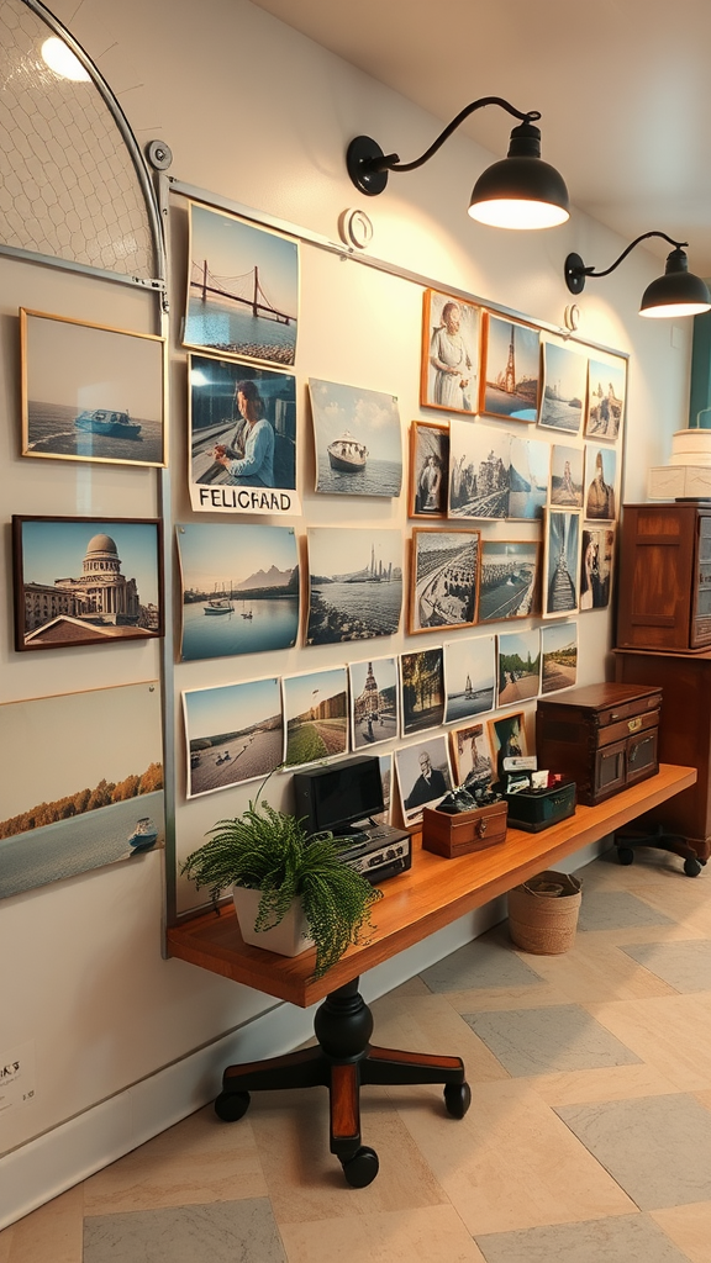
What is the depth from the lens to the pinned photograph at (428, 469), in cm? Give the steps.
Edges: (429, 423), (428, 517)
Real size parallel to the image plane ≈ 31.0 cm
Apparent size = √((429 - 428)² + (517 - 423)²) = 94 px
Focal length ≈ 960 px
Depth = focal length · real size / apparent size = 960 · 31.0 / 94 = 316.6 cm
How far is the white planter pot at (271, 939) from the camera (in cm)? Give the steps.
Edges: (234, 887), (313, 945)
Real size parallel to the image plane ≈ 22.4 cm
Apparent size = √((313 - 234)² + (945 - 887)²) = 98 px
Depth = focal length · real size / apparent size = 960 · 22.4 / 98 = 219.4 cm
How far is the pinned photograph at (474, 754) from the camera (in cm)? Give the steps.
Edges: (467, 726), (474, 782)
Real size parallel to the image plane ≈ 20.2 cm
Apparent size = √((474 - 467)² + (782 - 726)²) = 56 px
Depth = focal length · real size / apparent size = 960 · 20.2 / 56 = 346.3 cm
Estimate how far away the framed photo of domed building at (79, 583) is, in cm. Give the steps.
Edges: (13, 583), (163, 583)
Real size parallel to the image plane ≈ 33.0 cm
Apparent size = 163 - 13 = 150 px
Depth = focal length · real size / apparent size = 960 · 33.0 / 150 = 211.2 cm
